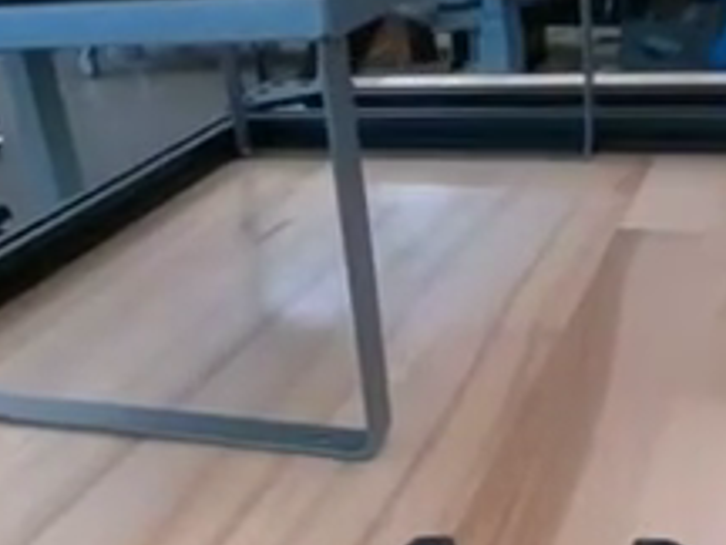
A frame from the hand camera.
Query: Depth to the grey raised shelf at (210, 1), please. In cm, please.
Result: 29.3
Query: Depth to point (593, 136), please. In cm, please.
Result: 59.4
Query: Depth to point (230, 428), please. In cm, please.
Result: 35.6
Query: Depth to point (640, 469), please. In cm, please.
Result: 30.8
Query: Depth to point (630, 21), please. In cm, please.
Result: 237.7
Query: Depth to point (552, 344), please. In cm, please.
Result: 38.9
